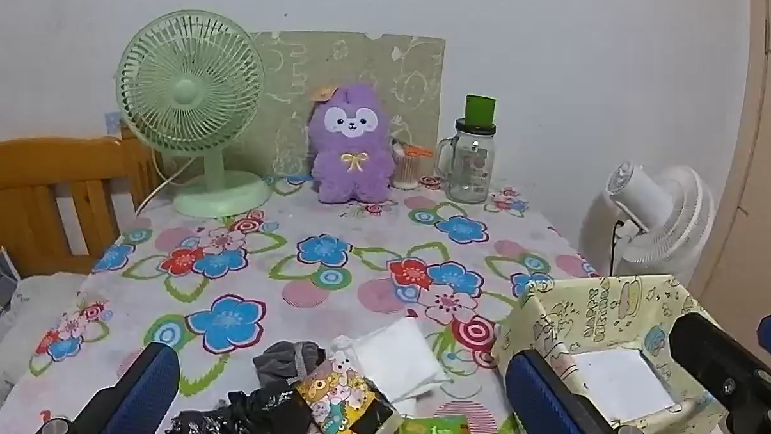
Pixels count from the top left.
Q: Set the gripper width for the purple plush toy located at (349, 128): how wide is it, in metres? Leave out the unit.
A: 0.134
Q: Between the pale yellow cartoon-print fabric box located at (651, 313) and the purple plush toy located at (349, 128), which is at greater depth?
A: purple plush toy
